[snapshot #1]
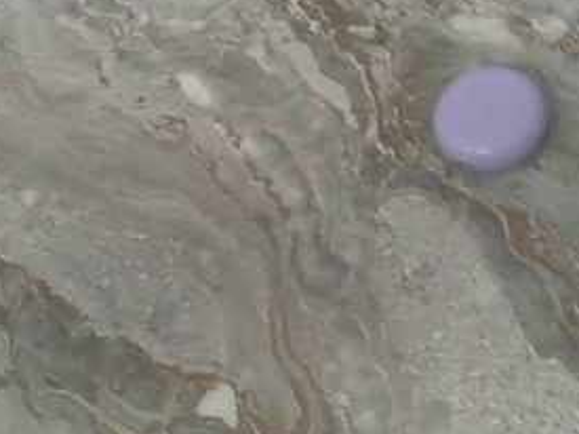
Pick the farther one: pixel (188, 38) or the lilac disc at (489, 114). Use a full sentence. Seen from the camera, of pixel (188, 38) and the lilac disc at (489, 114) the further one is pixel (188, 38).
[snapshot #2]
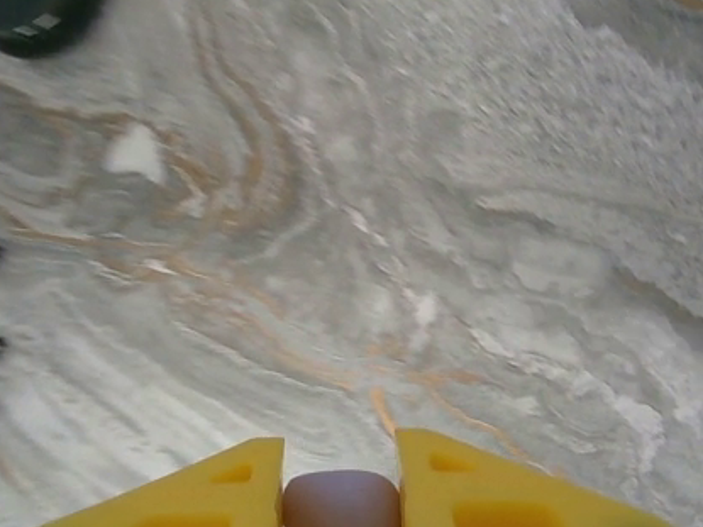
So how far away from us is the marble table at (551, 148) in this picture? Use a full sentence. Relative to the camera, the marble table at (551, 148) sits at a depth of 0.179 m.
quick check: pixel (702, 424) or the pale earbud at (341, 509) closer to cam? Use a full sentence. Out of pixel (702, 424) and the pale earbud at (341, 509), closest to the camera is the pale earbud at (341, 509).
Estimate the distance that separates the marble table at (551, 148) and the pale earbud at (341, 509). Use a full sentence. The segment joining the marble table at (551, 148) and the pale earbud at (341, 509) has a length of 0.126 m.
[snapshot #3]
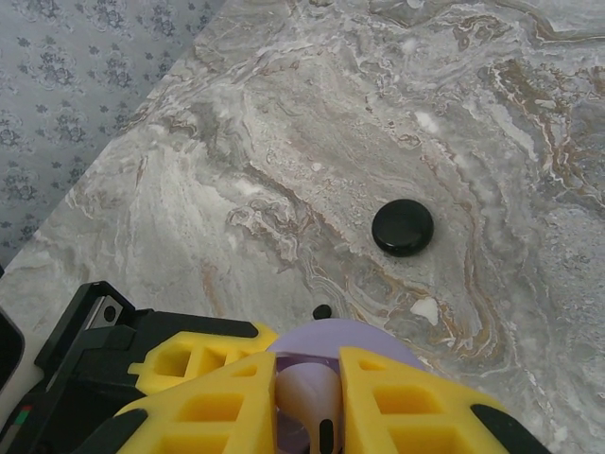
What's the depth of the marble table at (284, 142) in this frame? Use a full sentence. The distance from the camera to the marble table at (284, 142) is 0.413 m.
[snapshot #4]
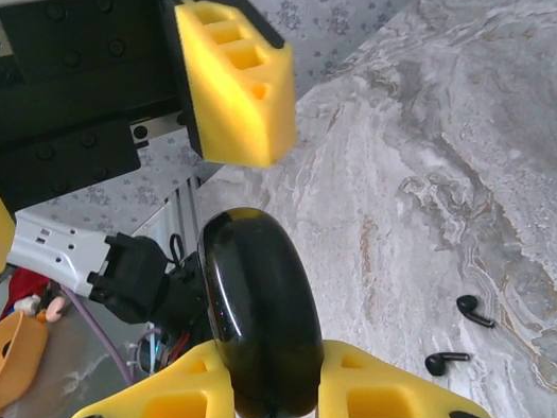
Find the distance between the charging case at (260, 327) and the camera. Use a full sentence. The camera sees the charging case at (260, 327) at a depth of 0.072 m.
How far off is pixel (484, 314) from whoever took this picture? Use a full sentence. In this image, the depth of pixel (484, 314) is roughly 0.326 m.
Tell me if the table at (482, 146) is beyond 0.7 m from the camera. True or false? false
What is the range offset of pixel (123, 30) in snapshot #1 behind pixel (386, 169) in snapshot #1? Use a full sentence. The distance from the camera to pixel (123, 30) in snapshot #1 exceeds that to pixel (386, 169) in snapshot #1 by 0.105 m.
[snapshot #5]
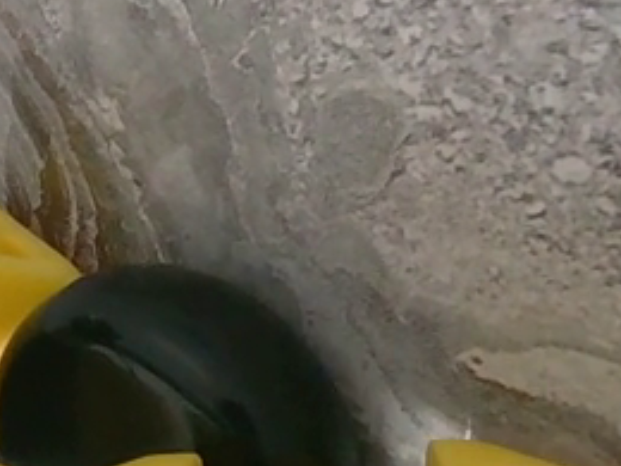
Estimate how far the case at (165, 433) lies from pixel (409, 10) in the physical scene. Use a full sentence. The direct distance between pixel (409, 10) and the case at (165, 433) works out to 0.050 m.
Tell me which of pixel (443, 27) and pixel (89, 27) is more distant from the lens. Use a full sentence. As for pixel (443, 27) and pixel (89, 27), the farther away is pixel (89, 27).
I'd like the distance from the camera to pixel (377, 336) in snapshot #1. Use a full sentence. From the lens, pixel (377, 336) in snapshot #1 is about 0.359 m away.
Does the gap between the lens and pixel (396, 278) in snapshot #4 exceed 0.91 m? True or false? false
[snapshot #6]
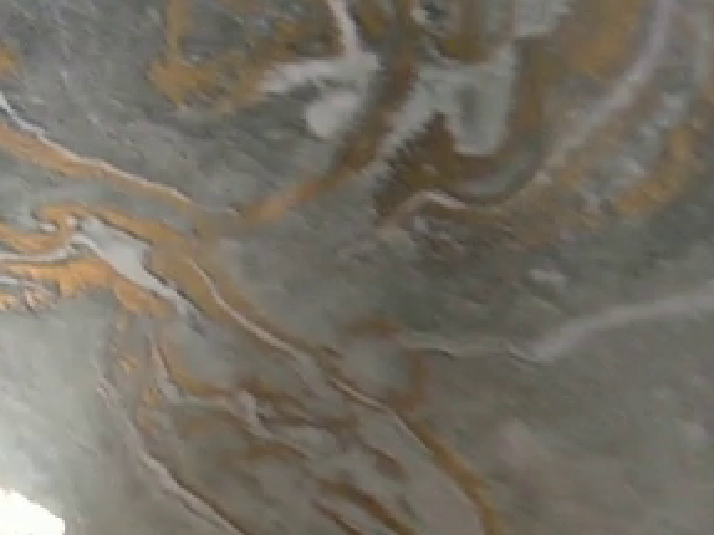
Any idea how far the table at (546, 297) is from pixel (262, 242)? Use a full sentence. The vector from the table at (546, 297) to pixel (262, 242) has a length of 0.025 m.
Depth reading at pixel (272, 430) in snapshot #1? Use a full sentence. Seen from the camera, pixel (272, 430) in snapshot #1 lies at a depth of 0.357 m.
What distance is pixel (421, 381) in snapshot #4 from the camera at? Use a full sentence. The distance from the camera to pixel (421, 381) in snapshot #4 is 0.073 m.
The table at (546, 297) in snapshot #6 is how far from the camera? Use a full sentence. The z-distance from the camera to the table at (546, 297) in snapshot #6 is 0.086 m.
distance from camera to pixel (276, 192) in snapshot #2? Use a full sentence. The z-distance from the camera to pixel (276, 192) in snapshot #2 is 0.198 m.
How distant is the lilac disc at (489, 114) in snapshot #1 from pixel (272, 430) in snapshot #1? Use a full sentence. Between pixel (272, 430) in snapshot #1 and the lilac disc at (489, 114) in snapshot #1, the distance is 0.168 m.
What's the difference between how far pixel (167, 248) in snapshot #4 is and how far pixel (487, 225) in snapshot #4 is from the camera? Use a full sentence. Taking pixel (487, 225) in snapshot #4 as the reference, pixel (167, 248) in snapshot #4 is farther away by 0.323 m.
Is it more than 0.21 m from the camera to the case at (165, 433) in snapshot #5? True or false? false
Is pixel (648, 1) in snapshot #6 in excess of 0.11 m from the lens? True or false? false
